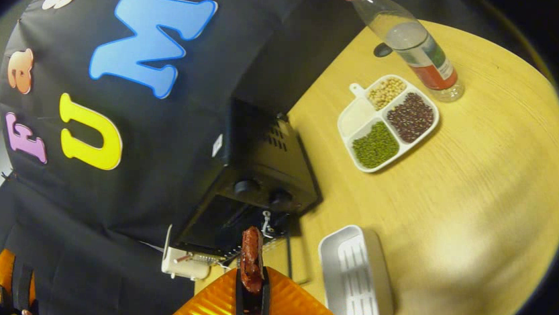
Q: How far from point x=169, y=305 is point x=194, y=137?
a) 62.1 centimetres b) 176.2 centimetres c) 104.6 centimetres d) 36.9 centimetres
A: c) 104.6 centimetres
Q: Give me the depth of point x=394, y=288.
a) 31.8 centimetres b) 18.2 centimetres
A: b) 18.2 centimetres
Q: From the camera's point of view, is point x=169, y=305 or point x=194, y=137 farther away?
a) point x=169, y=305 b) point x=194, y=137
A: a) point x=169, y=305
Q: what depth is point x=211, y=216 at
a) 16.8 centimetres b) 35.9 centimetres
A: b) 35.9 centimetres
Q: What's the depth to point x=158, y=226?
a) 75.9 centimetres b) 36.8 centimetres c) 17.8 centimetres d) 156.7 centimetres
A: a) 75.9 centimetres
